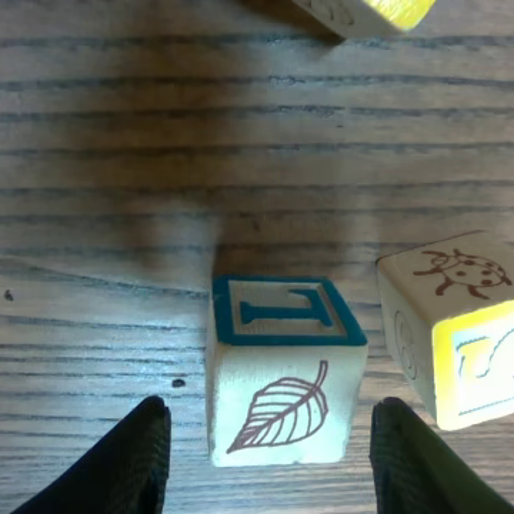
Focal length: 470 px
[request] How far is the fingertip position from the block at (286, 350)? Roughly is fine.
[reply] About 2 cm
